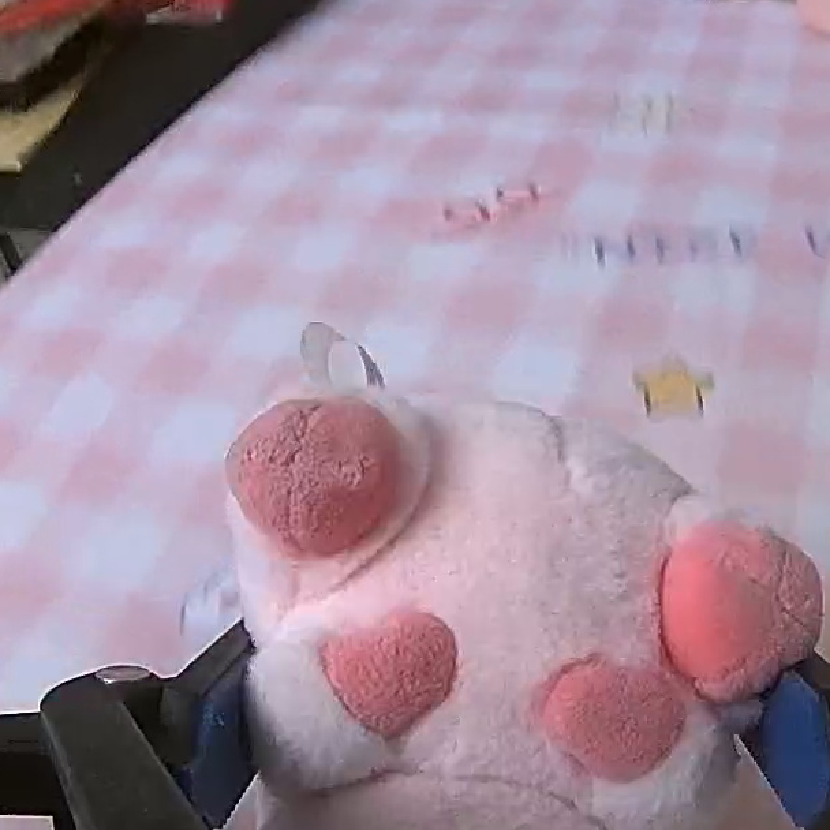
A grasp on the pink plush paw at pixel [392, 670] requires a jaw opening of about 1.3cm.
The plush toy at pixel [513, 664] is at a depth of 10.5cm.
